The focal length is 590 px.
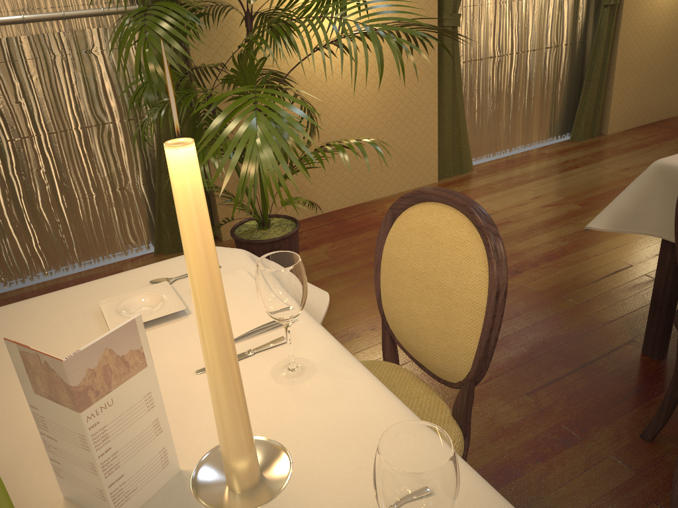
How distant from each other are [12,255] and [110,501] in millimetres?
2815

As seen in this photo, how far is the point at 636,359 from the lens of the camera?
7.35 feet

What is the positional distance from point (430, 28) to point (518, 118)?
2.27 meters

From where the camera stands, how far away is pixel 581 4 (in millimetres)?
4644

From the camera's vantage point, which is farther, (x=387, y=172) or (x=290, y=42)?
(x=387, y=172)

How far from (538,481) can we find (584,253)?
1646 millimetres

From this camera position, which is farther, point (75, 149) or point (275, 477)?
point (75, 149)

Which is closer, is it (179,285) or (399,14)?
(179,285)

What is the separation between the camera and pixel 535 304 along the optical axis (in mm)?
2651

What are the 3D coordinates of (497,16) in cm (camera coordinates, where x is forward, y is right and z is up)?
(426, 115, 172)

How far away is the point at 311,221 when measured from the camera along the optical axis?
3.76 metres

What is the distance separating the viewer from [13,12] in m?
2.85

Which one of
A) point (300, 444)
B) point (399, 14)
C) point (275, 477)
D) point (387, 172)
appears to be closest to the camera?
point (275, 477)

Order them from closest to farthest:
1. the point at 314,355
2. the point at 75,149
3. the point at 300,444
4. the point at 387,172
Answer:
the point at 300,444
the point at 314,355
the point at 75,149
the point at 387,172

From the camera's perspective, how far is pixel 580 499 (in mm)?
1683

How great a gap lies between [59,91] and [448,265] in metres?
2.57

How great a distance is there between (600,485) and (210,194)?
258 centimetres

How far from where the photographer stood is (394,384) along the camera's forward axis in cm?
144

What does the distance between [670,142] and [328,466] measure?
15.9 ft

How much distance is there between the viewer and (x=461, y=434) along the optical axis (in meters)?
1.33

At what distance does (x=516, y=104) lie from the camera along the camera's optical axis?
4.63m

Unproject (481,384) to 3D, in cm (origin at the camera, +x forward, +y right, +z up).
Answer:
(217, 53, -48)

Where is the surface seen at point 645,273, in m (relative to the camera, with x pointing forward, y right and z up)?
(2.83, 1.48, -0.09)
